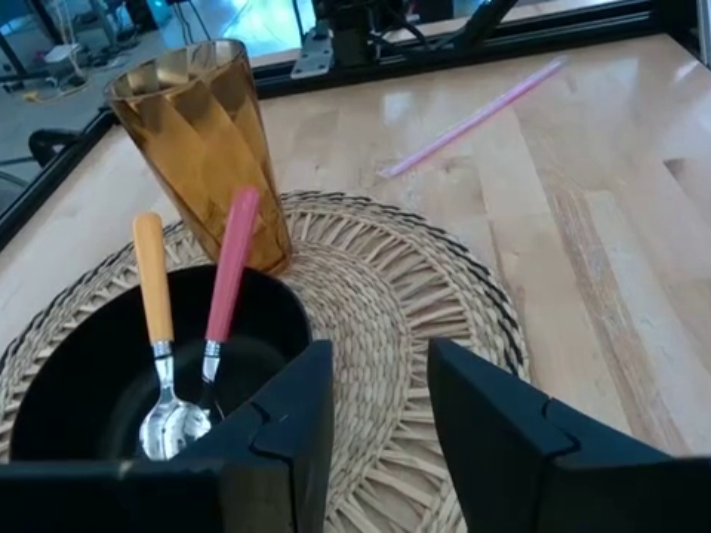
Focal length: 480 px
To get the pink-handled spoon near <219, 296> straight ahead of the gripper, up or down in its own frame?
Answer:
down
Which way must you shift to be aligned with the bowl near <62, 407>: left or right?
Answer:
left
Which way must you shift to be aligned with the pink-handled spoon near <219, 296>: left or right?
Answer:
left
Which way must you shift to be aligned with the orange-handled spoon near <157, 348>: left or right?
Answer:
left
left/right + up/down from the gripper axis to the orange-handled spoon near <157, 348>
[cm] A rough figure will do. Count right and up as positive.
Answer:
(-11, -8)
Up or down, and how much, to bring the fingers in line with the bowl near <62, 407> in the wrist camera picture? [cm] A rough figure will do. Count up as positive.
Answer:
-11
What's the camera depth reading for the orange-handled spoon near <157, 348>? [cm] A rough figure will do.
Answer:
27
